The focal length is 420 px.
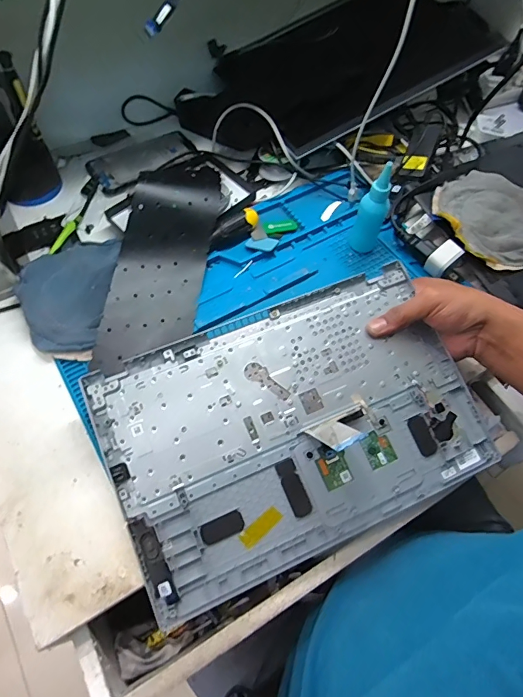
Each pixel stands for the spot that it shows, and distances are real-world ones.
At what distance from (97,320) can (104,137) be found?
1.170 ft

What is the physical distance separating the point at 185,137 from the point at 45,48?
316 mm

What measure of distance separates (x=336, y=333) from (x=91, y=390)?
25.4 centimetres

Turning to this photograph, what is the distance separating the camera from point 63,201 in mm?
572

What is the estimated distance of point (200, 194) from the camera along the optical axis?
526mm

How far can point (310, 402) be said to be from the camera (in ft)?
1.40

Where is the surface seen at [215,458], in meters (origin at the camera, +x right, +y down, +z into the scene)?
(-0.044, 0.105, 0.401)

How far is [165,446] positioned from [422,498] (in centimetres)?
25.5

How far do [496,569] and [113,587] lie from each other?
30.7 cm

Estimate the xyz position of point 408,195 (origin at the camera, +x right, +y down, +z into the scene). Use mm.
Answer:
(200, -209, 572)

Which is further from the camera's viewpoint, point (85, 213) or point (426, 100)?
point (426, 100)

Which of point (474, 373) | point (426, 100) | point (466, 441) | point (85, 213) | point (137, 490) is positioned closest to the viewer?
point (137, 490)

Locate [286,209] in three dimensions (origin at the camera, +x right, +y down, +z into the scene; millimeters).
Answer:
(36, -194, 589)

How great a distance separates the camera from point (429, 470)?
42.0cm

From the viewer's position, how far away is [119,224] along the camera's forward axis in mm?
527

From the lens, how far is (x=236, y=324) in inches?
17.38

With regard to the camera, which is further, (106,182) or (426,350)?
(106,182)

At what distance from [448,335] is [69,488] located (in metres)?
0.40

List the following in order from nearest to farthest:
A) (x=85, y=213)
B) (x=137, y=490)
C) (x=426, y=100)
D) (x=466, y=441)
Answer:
(x=137, y=490)
(x=466, y=441)
(x=85, y=213)
(x=426, y=100)

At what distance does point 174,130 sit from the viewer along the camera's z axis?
2.205 feet

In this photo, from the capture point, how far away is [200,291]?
509 millimetres

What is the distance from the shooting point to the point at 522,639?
0.23 m

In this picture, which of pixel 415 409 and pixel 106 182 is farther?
pixel 106 182
